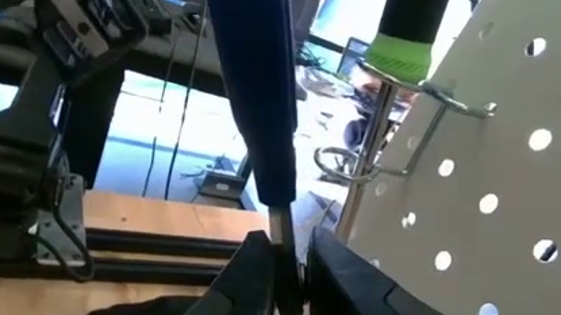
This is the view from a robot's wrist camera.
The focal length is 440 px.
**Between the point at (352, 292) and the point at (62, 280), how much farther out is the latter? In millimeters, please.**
376

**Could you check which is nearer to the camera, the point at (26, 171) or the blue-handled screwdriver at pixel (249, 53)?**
blue-handled screwdriver at pixel (249, 53)

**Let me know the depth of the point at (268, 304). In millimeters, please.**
68

